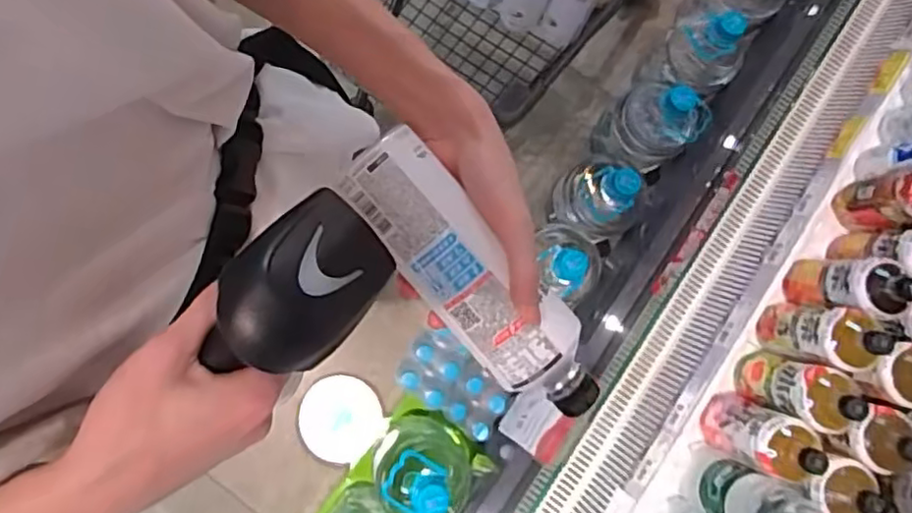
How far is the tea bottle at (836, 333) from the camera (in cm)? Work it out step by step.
Edge pixels: (760, 317), (891, 353)
Actual size ≈ 19.1 cm
Size in the image = √((891 - 760)² + (353 - 317)²) = 136 px
Focal length ≈ 630 px
Distance = focal length × actual size / size in the image = 630 × 19.1 / 136 = 88.5 cm
